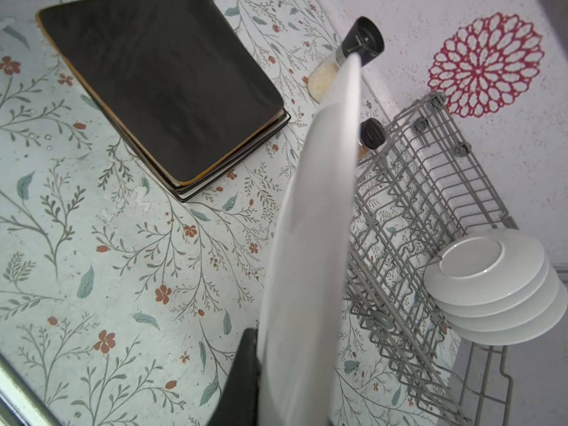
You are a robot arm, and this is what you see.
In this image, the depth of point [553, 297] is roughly 37.8 cm.
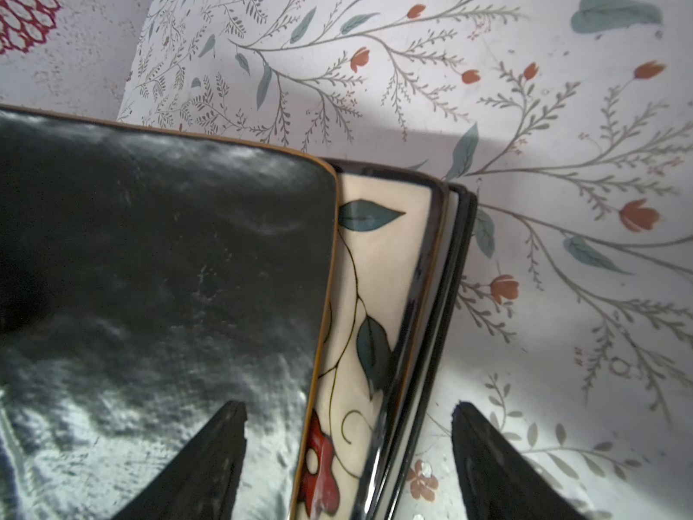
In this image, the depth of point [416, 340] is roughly 11.1 cm.
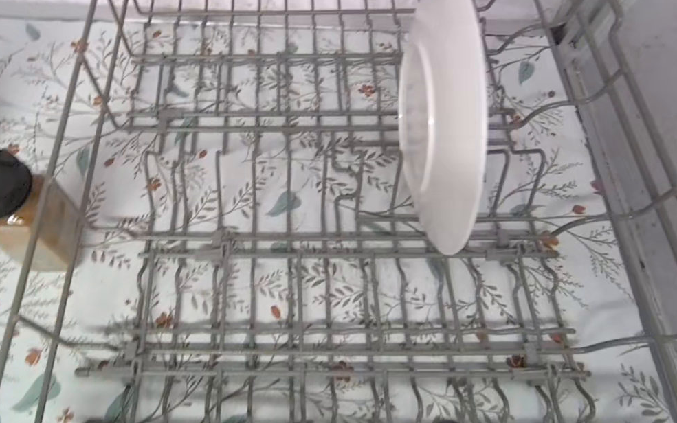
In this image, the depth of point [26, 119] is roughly 39.5 cm.
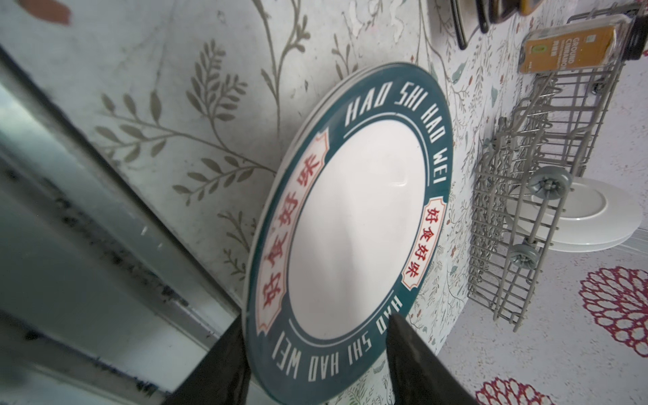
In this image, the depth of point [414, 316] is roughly 31.3 cm.
